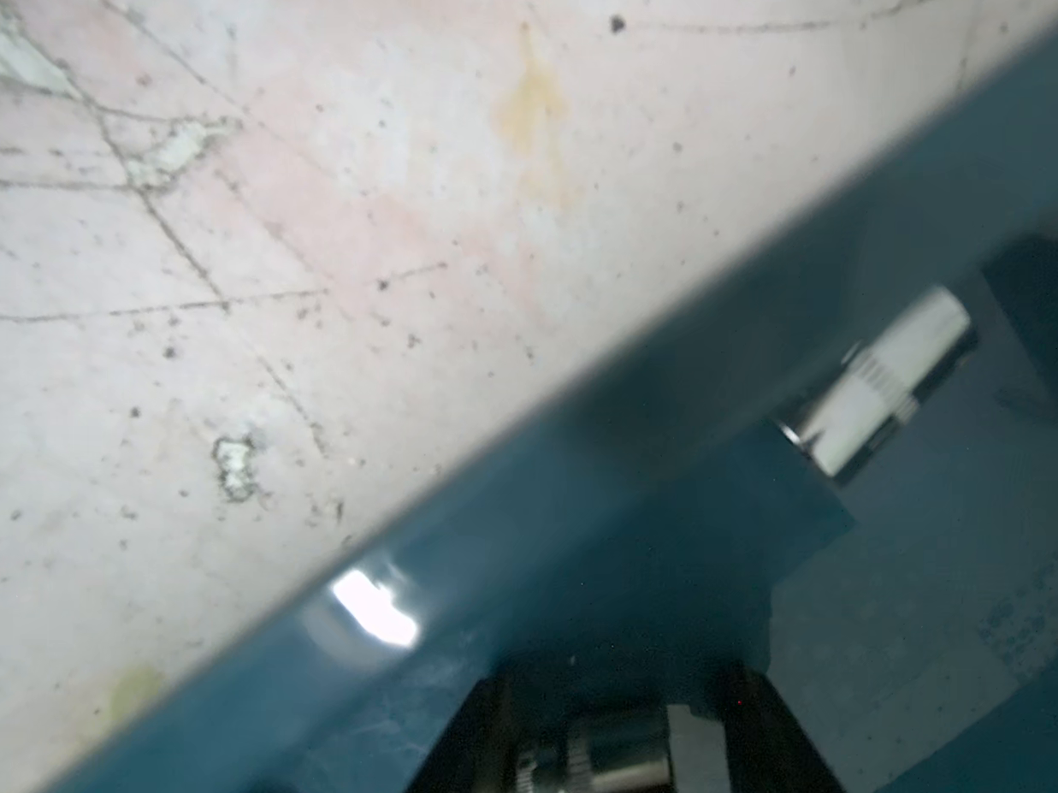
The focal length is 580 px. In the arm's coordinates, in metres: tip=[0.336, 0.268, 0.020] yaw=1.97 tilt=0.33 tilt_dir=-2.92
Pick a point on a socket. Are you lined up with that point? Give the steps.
Socket: at (594, 787)
Spot straight below the gripper: (616, 709)
Gap right in the picture ≈ -0.004 m
Gap up in the picture ≈ -0.006 m
Picture right, in the arm's axes = (cos(yaw), sin(yaw)) = (cos(1.97), sin(1.97)) = (-0.389, 0.921)
Picture up, in the arm's axes = (-sin(yaw), cos(yaw)) = (-0.921, -0.389)
Move = gap right × picture right + gap up × picture up = -0.004 × (-0.389, 0.921) + (-0.006) × (-0.921, -0.389) = (0.007, -0.001) m
Target = tip + move = (0.336, 0.268) + (0.007, -0.001) = (0.343, 0.267) m
Length of the move = √(0.007² + (-0.001)²) = 0.007 m
Lined up (within 0.02 m)? 0.007 < 0.02, so yes
